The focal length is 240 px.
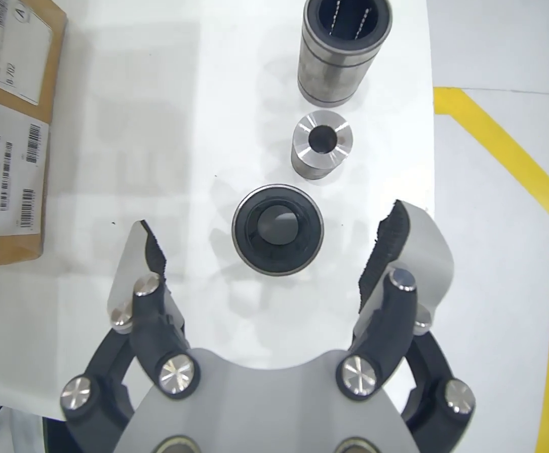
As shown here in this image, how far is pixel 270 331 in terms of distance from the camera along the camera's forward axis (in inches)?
7.98

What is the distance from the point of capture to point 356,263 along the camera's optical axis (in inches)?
7.70

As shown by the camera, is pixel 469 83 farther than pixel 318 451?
Yes

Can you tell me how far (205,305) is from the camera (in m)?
0.20

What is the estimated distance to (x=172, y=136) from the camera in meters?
0.20

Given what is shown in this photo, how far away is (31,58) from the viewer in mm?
172

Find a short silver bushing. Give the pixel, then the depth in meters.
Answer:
(322,146), 0.153 meters

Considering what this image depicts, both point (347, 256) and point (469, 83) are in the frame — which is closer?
point (347, 256)

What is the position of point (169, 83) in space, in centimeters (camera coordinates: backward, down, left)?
(-19.9, -12.4, 9.3)

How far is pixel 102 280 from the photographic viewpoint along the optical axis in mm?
211

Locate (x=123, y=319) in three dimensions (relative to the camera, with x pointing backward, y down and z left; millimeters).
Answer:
(-80, 30, 50)

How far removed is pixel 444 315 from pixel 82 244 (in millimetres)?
943

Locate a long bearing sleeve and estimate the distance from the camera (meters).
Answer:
(344, 47), 0.123 meters

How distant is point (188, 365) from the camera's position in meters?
0.06

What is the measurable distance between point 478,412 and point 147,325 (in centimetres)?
115.6

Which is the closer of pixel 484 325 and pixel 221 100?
pixel 221 100

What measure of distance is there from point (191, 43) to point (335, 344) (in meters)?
0.28

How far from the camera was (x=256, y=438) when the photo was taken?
0.166 ft

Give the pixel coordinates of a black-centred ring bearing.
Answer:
(278, 235)

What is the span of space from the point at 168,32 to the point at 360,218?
0.23m
